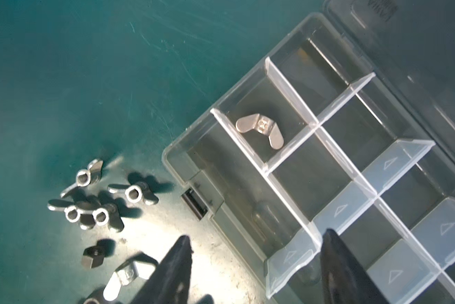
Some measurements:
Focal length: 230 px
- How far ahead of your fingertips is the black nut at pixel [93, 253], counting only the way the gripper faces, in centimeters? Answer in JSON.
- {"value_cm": 10.8}
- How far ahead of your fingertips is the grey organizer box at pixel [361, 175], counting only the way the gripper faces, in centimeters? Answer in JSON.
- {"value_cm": 9.8}
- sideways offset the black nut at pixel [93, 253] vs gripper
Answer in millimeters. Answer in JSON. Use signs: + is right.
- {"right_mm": -172}
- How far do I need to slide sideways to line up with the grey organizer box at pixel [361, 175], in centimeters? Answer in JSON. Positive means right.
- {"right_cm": 9.8}
